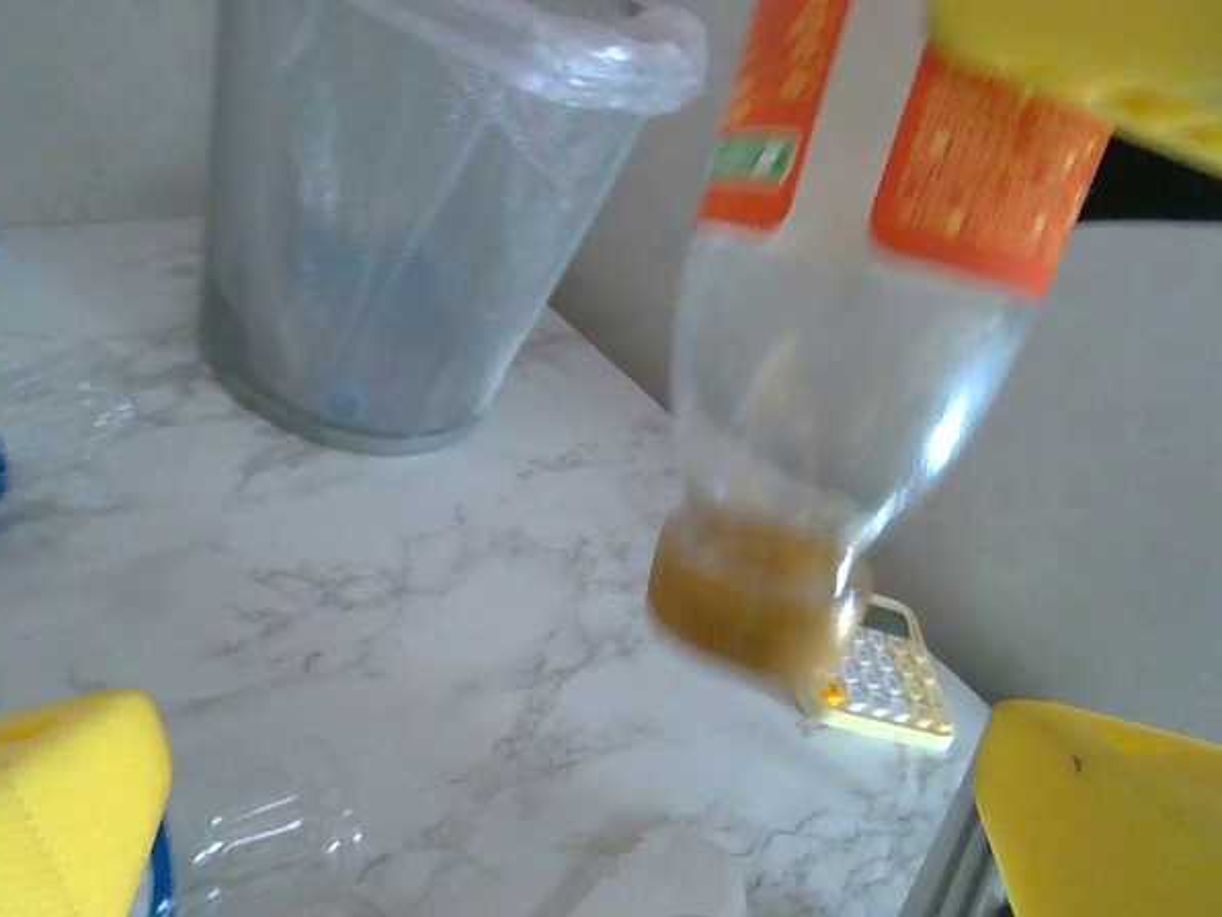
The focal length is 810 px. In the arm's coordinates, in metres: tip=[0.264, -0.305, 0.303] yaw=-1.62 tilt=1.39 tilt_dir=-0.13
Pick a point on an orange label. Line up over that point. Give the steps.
Orange label: pixel (970, 181)
Spot straight below the gripper: below the image
Gap right in the image ~ 0.030 m
Gap up in the image ~ 0.057 m
Image right, in the arm's axes = (cos(yaw), sin(yaw)) = (cos(-1.62), sin(-1.62)) = (-0.049, -0.999)
Image up, in the arm's axes = (-sin(yaw), cos(yaw)) = (0.999, -0.049)
Move = gap right * image right + gap up * image up = 0.030 * (-0.049, -0.999) + 0.057 * (0.999, -0.049) = (0.055, -0.033) m
Target = tip + move = (0.264, -0.305) + (0.055, -0.033) = (0.319, -0.338) m
Length of the move = sqrt(0.055**2 + (-0.033)**2) = 0.064 m
Lined up already (within 0.02 m)? 0.064 >= 0.02, so no
